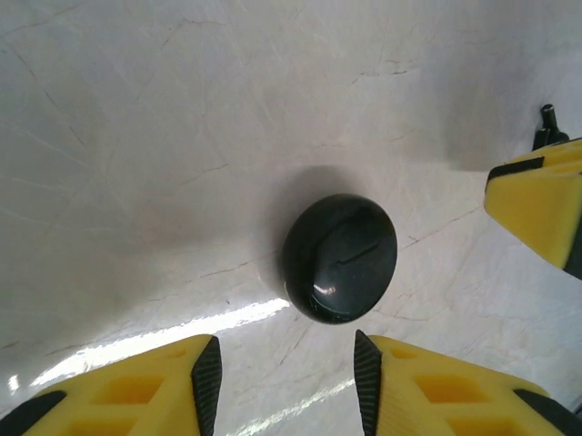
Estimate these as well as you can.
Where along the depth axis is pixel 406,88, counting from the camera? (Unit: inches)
Around 6.0 inches
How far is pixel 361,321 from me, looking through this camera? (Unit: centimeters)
Around 16.6 centimeters
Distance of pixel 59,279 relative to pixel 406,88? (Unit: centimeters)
Around 14.6 centimeters
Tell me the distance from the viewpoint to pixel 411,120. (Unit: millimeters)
Around 159 millimeters
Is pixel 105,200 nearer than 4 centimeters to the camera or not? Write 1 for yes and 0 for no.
0
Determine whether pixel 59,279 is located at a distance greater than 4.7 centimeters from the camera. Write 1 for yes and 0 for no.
1
